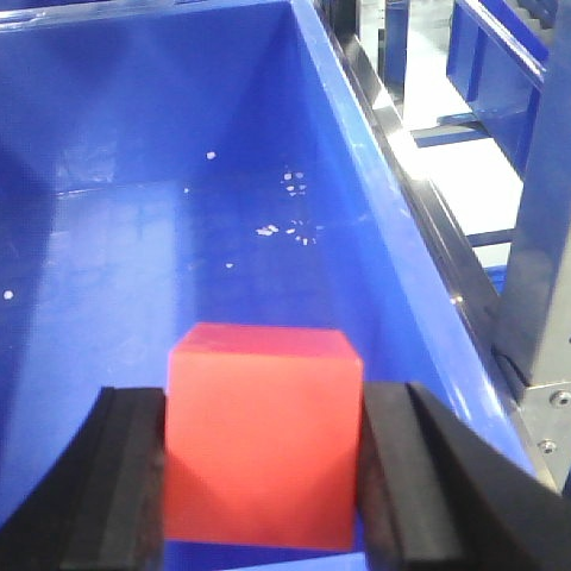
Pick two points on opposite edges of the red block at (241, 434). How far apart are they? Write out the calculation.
True span ≈ 3.4 cm
Edges: (165, 430), (358, 441)
Apparent span = √((358 − 165)² + (441 − 430)²) = 193 px
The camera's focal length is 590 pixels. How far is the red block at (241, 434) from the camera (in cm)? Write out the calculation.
Depth = focal length × true span / apparent span = 590 × 3.4 / 193 = 10.4 cm
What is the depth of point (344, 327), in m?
0.431
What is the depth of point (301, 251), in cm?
51.6
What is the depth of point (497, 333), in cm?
39.7
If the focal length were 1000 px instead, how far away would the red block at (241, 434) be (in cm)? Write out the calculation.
Depth = focal length × true span / apparent span = 1000 × 3.4 / 193 = 17.6 cm
